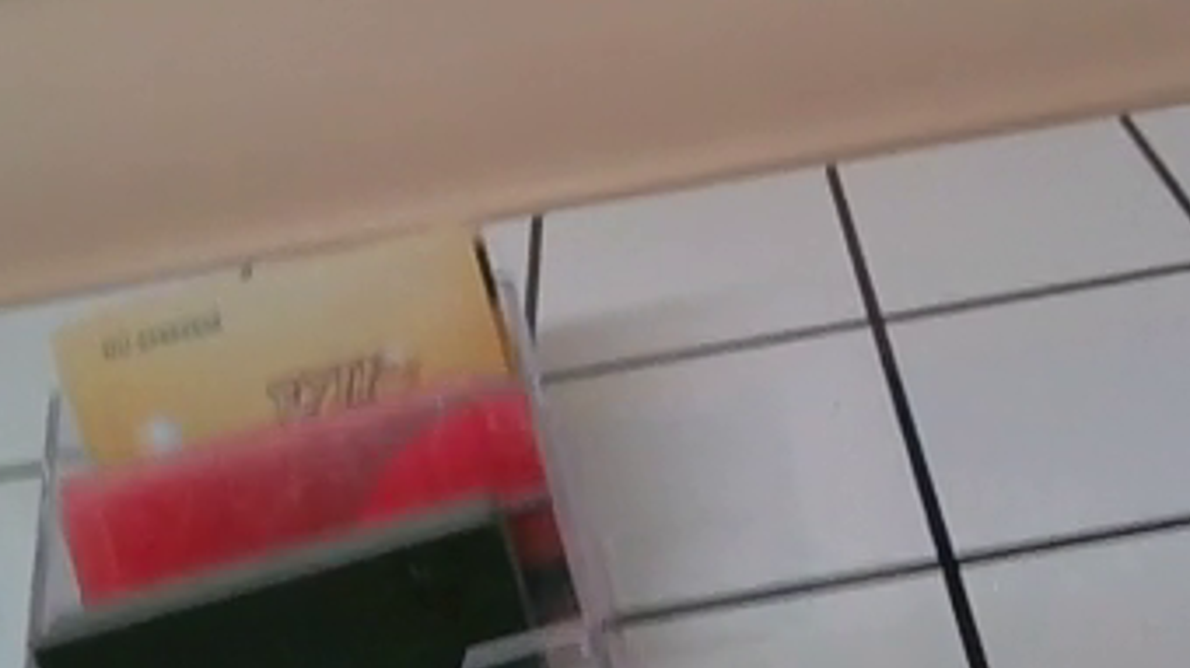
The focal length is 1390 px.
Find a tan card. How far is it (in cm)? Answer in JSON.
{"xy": [299, 337], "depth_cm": 29.6}
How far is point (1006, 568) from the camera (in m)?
0.308
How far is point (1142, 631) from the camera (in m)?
0.289
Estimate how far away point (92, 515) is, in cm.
26.8
